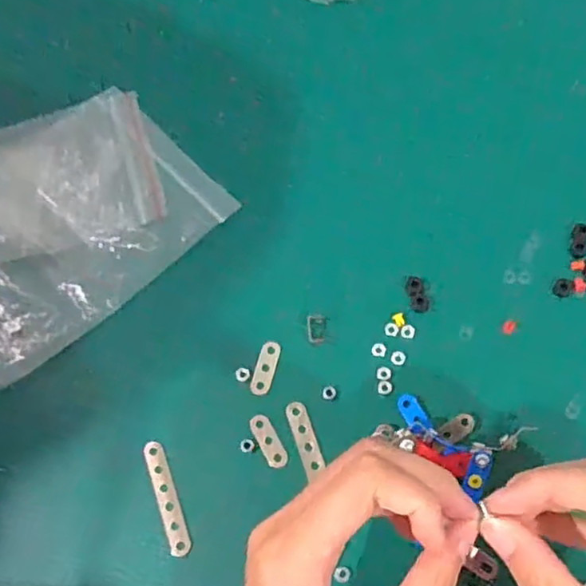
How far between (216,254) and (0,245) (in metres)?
0.116

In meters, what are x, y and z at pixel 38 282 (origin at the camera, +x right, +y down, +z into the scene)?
(-0.138, -0.004, 0.367)

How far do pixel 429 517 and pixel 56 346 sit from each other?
23.4 centimetres

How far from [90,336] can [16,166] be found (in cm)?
10.8

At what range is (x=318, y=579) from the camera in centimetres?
18.7

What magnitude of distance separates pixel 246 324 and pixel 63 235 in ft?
0.359

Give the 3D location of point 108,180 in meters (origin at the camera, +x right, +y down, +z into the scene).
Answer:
(-0.102, -0.061, 0.379)

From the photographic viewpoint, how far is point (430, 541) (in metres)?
0.198

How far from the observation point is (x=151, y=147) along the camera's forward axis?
386mm

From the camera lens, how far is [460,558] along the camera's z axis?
20.7cm

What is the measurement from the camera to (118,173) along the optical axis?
0.379m

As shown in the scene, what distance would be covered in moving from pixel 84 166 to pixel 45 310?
0.085 metres

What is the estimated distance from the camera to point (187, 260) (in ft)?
1.189

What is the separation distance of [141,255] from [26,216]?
2.67 inches

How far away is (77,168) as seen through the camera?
38.3 centimetres

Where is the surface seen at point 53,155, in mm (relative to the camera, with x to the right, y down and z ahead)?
(-133, -75, 386)

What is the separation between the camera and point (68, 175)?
1.252 ft

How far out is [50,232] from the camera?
37.0cm
